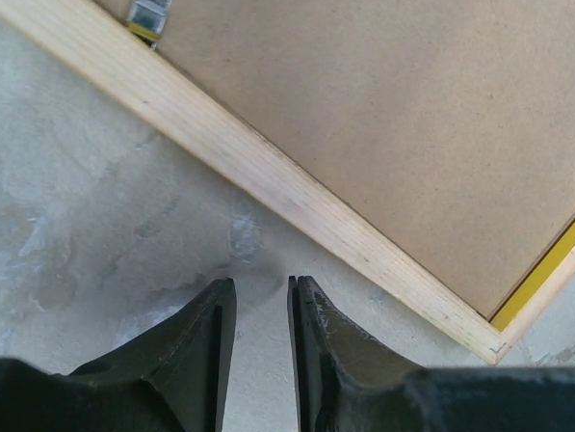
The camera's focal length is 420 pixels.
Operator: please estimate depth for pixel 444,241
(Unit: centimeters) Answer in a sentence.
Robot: In camera coordinates, pixel 444,241 has a depth of 17.0 centimeters.
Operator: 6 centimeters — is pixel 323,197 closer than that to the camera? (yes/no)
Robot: No
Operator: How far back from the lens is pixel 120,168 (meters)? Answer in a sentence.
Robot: Pixel 120,168 has a depth from the camera of 0.124 meters.
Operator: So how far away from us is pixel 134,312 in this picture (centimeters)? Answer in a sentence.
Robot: The camera is separated from pixel 134,312 by 14.2 centimeters.
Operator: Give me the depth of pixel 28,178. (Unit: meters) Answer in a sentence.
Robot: Pixel 28,178 sits 0.116 meters from the camera.
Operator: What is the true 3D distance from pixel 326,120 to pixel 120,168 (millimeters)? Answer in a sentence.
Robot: The distance separating pixel 326,120 and pixel 120,168 is roughly 66 millimeters.
